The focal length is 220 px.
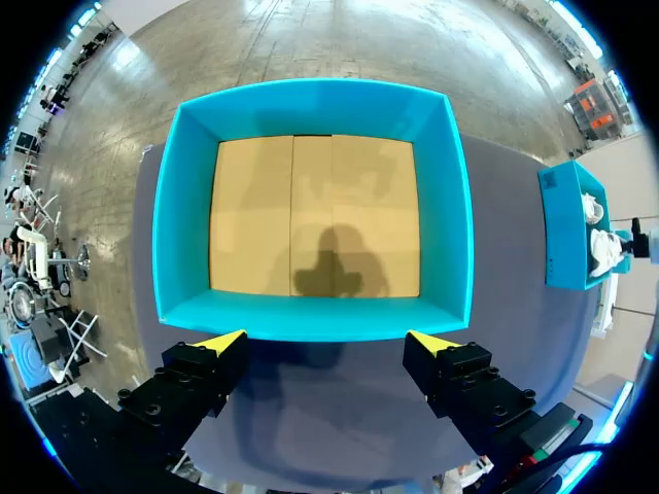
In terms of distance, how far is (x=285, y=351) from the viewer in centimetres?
34.1

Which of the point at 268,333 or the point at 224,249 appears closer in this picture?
the point at 268,333

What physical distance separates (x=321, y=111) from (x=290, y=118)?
0.169 ft

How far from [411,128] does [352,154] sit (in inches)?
4.36

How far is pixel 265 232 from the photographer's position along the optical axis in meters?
0.338

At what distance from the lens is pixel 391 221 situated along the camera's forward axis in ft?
1.110

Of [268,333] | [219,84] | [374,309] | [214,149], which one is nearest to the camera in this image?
[268,333]

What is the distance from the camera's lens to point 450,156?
22.4 centimetres

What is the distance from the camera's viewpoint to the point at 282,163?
0.337 metres

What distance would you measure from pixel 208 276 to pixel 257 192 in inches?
6.53

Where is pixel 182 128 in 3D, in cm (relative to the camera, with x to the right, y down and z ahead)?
(-20.4, -17.5, 21.9)

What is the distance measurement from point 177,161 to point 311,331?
0.279 m

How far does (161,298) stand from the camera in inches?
8.02

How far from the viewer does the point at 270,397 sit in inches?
13.40

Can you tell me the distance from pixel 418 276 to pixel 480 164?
0.918 feet

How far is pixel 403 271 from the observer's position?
338mm

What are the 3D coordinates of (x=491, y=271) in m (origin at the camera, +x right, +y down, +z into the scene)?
(0.328, 0.038, 0.345)

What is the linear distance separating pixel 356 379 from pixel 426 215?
11.99 inches

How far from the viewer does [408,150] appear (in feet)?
1.110

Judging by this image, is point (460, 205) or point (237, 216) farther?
point (237, 216)

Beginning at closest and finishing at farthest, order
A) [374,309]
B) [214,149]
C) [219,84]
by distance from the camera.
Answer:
[374,309]
[214,149]
[219,84]

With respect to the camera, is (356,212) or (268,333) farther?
(356,212)

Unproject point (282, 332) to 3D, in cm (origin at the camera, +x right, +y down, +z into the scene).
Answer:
(-4.5, 8.1, 20.5)
